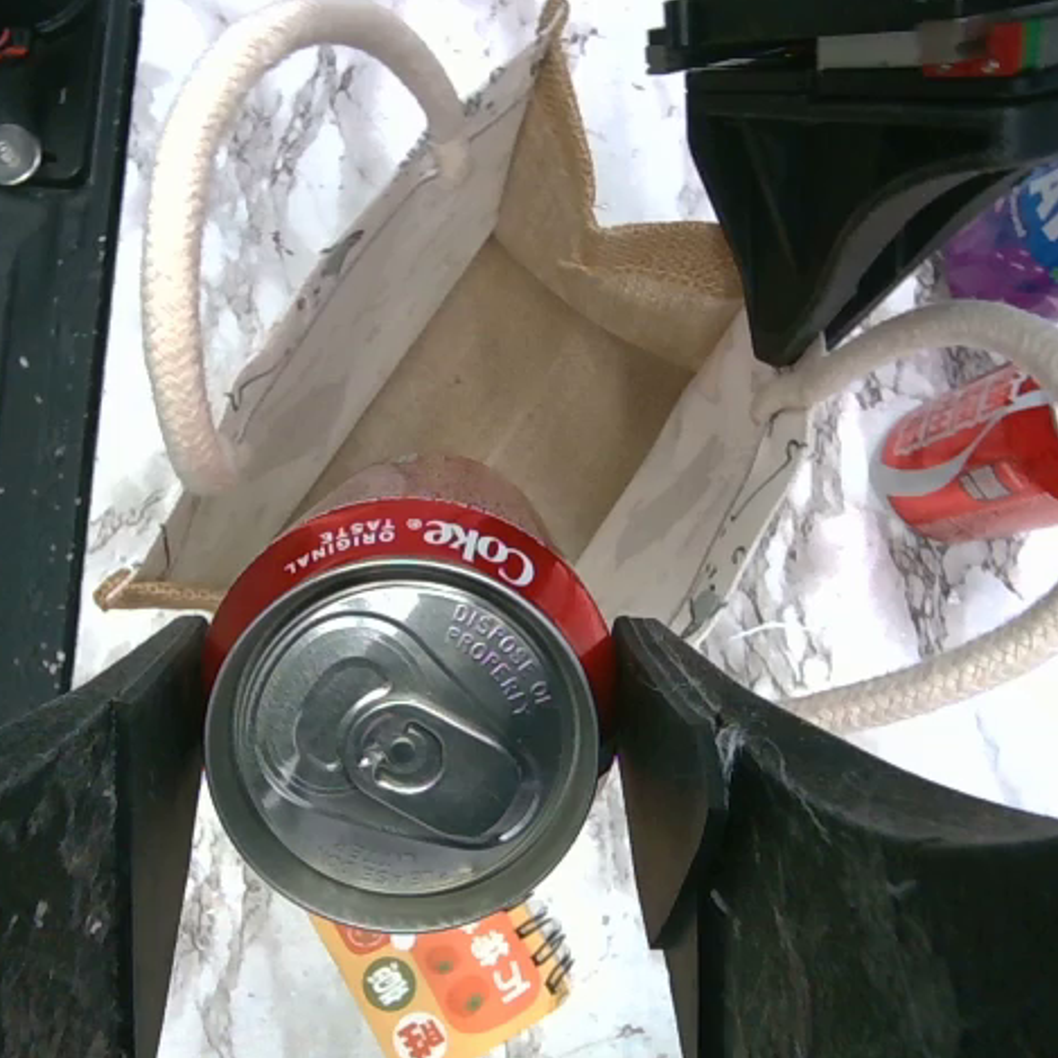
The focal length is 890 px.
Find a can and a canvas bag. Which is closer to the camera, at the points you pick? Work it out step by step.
Can: at (411, 655), depth: about 11.9 cm
Canvas bag: at (481, 325), depth: about 40.8 cm
Depths: 11.9 < 40.8
Answer: can
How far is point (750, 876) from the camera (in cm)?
8.2
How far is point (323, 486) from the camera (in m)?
0.398
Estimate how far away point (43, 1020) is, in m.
0.078
